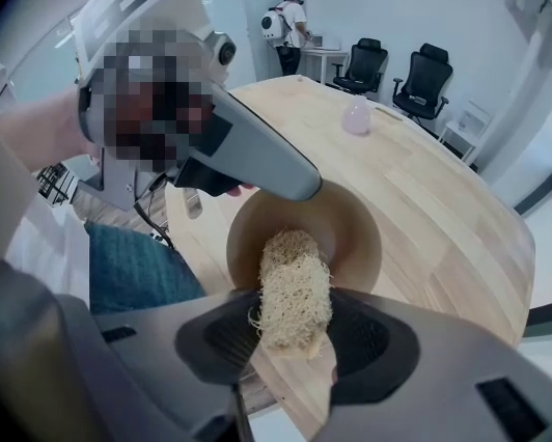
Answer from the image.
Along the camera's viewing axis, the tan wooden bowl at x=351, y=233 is 12.2 cm out.
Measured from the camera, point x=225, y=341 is 7.0 cm away.
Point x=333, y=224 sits 12.5 cm from the camera.
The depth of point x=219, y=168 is 7.7 cm.
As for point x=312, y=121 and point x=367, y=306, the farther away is point x=312, y=121.
